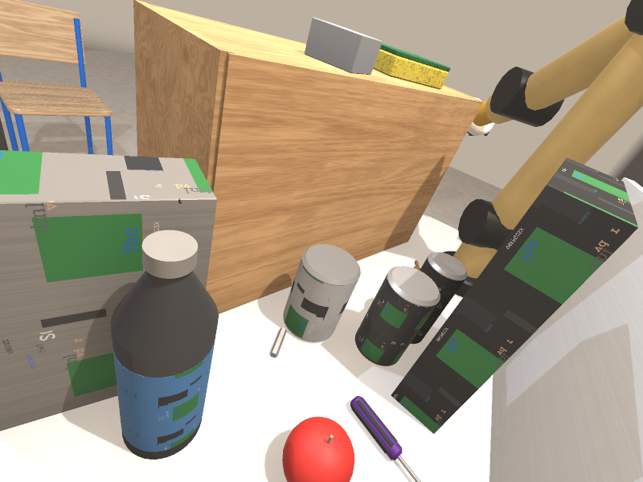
> From the camera, how far is point <455, 390>?
(A) 21 centimeters
(B) 34 centimeters
(C) 54 centimeters
B
> How far does the bottle @ <163, 348> sit from the can @ <320, 292>?
(A) 35 centimeters
(B) 20 centimeters
B
> What is the Euclidean distance between point <576, 377> and point <248, 93>?
(A) 33 centimeters
(B) 59 centimeters
B
> From this vantage point, how far off is the bottle @ <163, 348>?
(A) 14 centimeters
(B) 20 centimeters
(C) 30 centimeters
(D) 43 centimeters
B
> Depth of the can @ <320, 292> from the viewer?
(A) 55 centimeters
(B) 37 centimeters
B
> Depth estimate for point <359, 468>, please.
(A) 32 centimeters
(B) 56 centimeters
A
